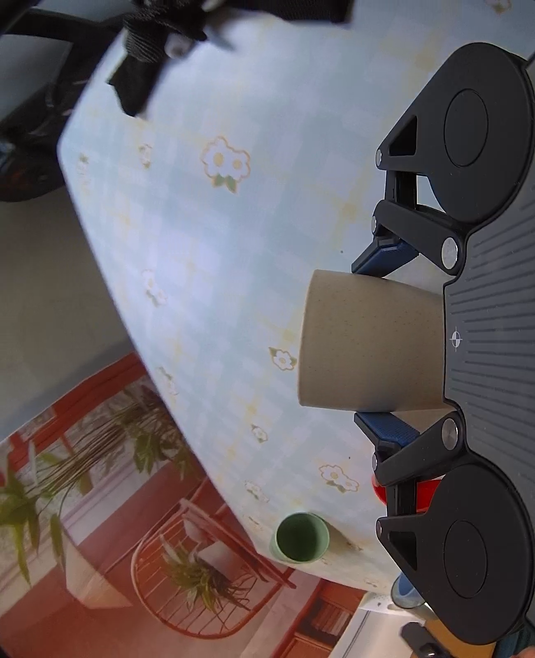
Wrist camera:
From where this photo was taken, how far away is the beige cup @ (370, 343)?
4.2 inches
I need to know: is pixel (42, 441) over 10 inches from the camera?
yes
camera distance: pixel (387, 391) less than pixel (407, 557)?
no
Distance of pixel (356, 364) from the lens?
4.2 inches
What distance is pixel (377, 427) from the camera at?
4.2 inches
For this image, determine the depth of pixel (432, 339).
4.2 inches
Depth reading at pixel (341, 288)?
4.4 inches
